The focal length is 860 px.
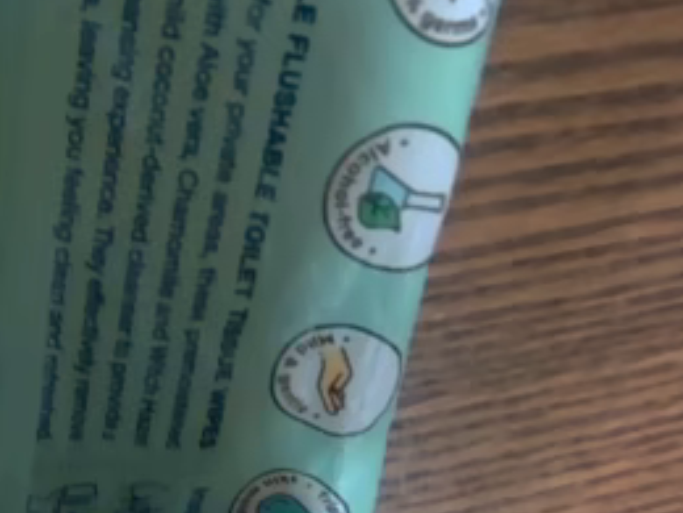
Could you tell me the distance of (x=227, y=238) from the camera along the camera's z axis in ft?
0.24

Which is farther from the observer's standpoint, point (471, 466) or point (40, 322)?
point (471, 466)

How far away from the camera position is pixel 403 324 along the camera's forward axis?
0.08 metres

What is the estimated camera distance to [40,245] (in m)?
0.07

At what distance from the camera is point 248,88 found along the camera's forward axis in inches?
2.70

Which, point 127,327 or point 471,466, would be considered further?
point 471,466

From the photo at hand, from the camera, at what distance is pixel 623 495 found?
4.95 inches

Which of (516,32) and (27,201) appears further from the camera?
(516,32)

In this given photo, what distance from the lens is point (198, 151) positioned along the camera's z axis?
70 mm

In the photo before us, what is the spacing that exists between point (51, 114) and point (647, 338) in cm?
8.4

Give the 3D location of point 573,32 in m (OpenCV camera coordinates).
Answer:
(0.025, -0.025, 0.101)

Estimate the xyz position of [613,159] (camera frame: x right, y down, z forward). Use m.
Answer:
(0.032, -0.011, 0.108)

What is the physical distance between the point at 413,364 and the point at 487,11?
0.05 meters

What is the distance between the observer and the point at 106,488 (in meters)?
0.08

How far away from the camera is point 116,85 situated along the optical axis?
6.6 centimetres

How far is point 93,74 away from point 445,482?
2.94 inches

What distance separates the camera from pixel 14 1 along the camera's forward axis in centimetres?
6.3

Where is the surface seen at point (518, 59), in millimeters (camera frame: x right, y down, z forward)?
(19, -22, 100)
